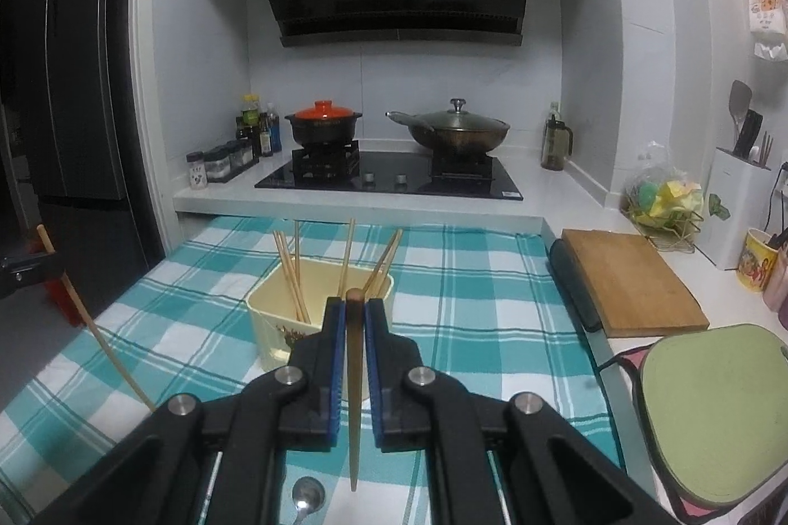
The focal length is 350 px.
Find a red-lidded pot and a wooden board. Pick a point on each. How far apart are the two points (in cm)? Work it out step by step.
Red-lidded pot: at (325, 124), depth ≈ 102.1 cm
Wooden board: at (638, 294), depth ≈ 39.8 cm
Difference across the image ≈ 66.7 cm
Depth difference = 102.1 − 39.8 = 62.3 cm
Straight-line distance = √(difference across the image² + depth difference²) = √(66.7² + 62.3²) = 91.3 cm
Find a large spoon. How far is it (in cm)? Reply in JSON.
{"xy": [309, 495], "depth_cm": 25.7}
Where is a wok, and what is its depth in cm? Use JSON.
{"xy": [457, 131], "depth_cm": 87.8}
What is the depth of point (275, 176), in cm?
105.8
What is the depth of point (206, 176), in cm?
103.2
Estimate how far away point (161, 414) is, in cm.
5.8
